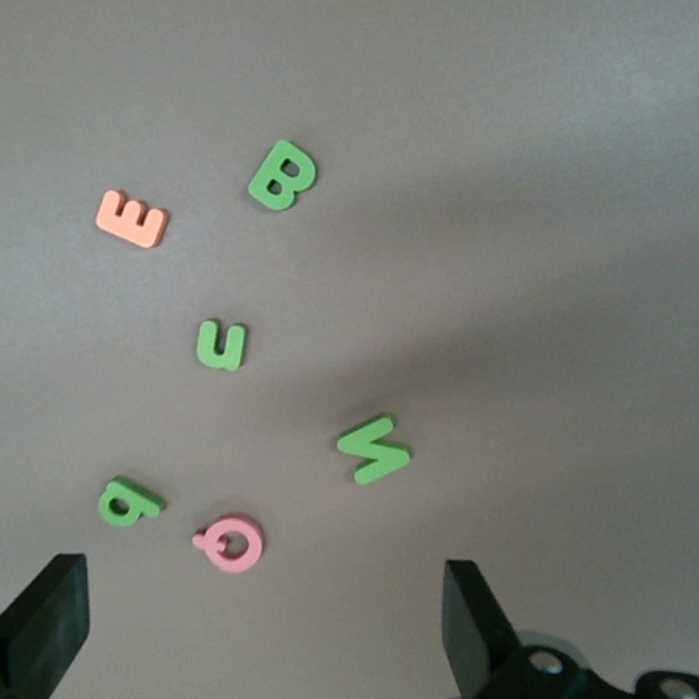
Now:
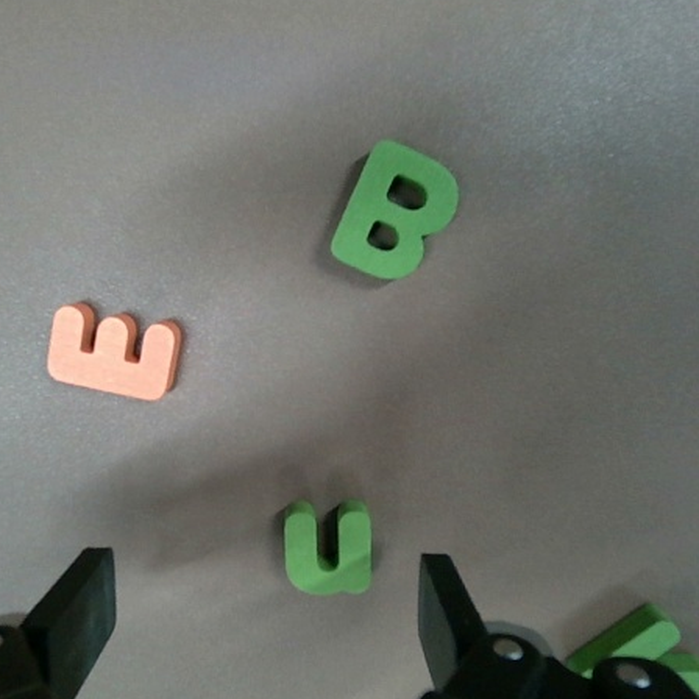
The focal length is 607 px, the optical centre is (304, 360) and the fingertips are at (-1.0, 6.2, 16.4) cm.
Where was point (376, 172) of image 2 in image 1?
[276, 154]
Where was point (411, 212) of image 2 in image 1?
[290, 178]
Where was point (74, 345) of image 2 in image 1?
[112, 211]
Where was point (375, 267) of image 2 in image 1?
[268, 202]
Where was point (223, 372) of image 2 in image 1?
[184, 241]
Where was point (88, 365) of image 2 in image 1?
[116, 223]
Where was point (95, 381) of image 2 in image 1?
[119, 232]
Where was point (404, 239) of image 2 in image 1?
[284, 191]
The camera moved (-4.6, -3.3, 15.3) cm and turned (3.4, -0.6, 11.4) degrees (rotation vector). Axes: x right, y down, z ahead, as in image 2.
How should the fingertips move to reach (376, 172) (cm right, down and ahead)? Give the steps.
In image 1: (276, 154)
Lens distortion: small
Corrected for the turn = (276, 154) rotated by (-3.4, 0.6, -11.4) degrees = (247, 202)
Disparity in x = 247 - 376 = -129 px
Pixels from centre = 247 - 304 = -57 px
Depth = (focal length × move right - pixels from centre × move ahead) / disparity = (607 × (-4.6) - (-57) × 15.3) / (-129) = (-2792.2 - (-872.1)) / (-129) = -1920.1 / (-129) = 14.9 cm
Right of the camera = (x - centre x) × depth / focal length = (376 - 304) × 14.9 / 607 = 1.8 cm
Down from the camera = (y - centre y) × depth / focal length = (172 - 360) × 14.9 / 607 = -4.6 cm
From the fingertips = (right, down, depth) - fingertips = (1.8, -4.6, 14.9) - (-1.0, 6.2, 16.4) = (2.8, -10.8, -1.5) cm
Would closing now pinch that exact spot? no
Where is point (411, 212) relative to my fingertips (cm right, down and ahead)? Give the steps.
In image 1: (290, 178)
Lens distortion: small
Corrected for the turn = (290, 178) rotated by (-3.4, 0.6, -11.4) degrees = (265, 222)
Disparity in x = 265 - 411 = -146 px
Pixels from centre = 265 - 304 = -39 px
Depth = (focal length × move right - pixels from centre × move ahead) / disparity = (607 × (-4.6) - (-39) × 15.3) / (-146) = (-2792.2 - (-596.7)) / (-146) = -2195.5 / (-146) = 15.0 cm
Right of the camera = (x - centre x) × depth / focal length = (411 - 304) × 15.0 / 607 = 2.6 cm
Down from the camera = (y - centre y) × depth / focal length = (212 - 360) × 15.0 / 607 = -3.7 cm
From the fingertips = (right, down, depth) - fingertips = (2.6, -3.7, 15.0) - (-1.0, 6.2, 16.4) = (3.6, -9.9, -1.4) cm
Would closing now pinch that exact spot? no
